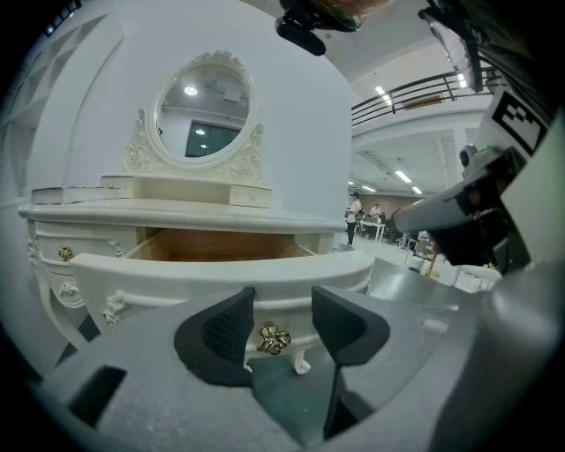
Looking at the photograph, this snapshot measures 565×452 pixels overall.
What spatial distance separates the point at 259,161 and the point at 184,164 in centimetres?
35.0

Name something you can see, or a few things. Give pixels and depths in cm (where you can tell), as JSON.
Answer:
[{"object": "knob", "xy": [274, 337], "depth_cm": 9.8}, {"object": "oval mirror", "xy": [205, 110]}]

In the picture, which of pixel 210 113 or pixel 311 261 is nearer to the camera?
pixel 311 261

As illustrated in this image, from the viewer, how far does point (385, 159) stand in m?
3.185

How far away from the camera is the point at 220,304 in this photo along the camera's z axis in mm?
67

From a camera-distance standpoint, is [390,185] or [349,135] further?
[390,185]

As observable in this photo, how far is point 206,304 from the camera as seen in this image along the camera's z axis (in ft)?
0.211

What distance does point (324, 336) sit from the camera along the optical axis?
74 mm

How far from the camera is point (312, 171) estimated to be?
803mm

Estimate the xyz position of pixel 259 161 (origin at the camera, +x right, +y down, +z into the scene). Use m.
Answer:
(-0.115, -0.303, 0.617)

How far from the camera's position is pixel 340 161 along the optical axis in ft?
2.981

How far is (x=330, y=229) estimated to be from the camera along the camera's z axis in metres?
0.340

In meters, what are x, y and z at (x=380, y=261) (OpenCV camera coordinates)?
(2.233, 0.883, 2.590)

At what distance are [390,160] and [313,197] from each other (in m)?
4.213

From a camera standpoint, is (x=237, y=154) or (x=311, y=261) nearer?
(x=311, y=261)

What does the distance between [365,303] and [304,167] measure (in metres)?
0.809

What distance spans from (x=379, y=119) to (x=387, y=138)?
1.482 feet

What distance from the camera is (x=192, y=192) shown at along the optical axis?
1.527 ft
